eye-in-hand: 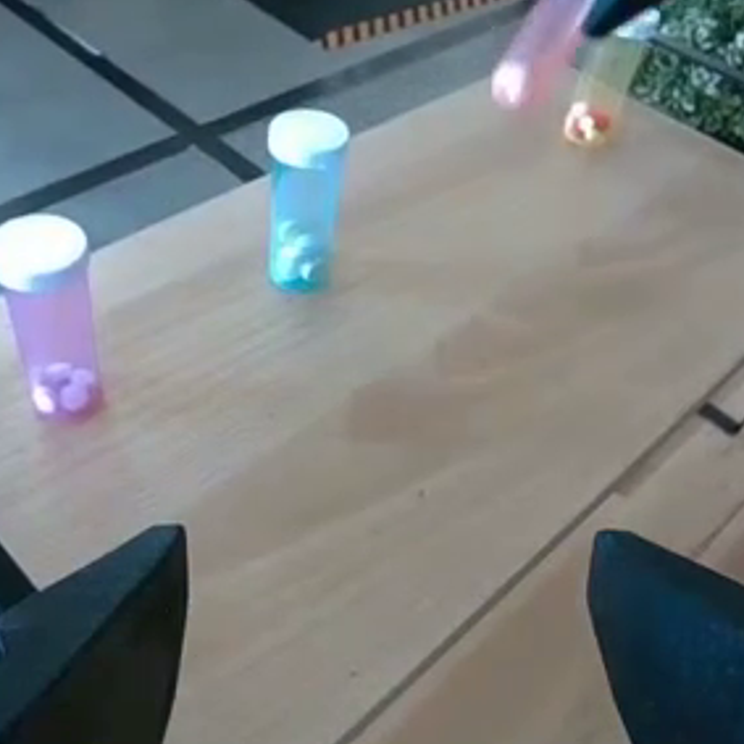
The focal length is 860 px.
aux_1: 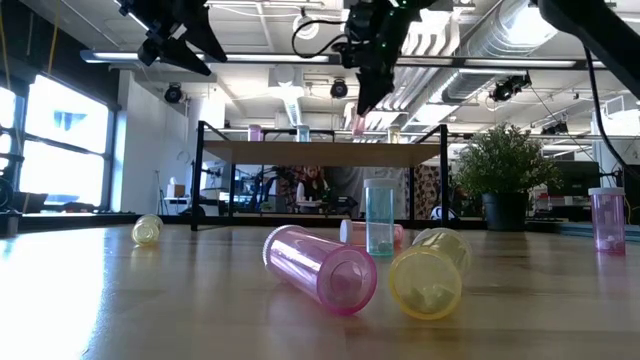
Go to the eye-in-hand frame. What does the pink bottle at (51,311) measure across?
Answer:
Around 2.2 centimeters across.
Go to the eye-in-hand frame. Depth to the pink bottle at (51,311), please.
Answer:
The pink bottle at (51,311) sits about 23.8 centimeters away.
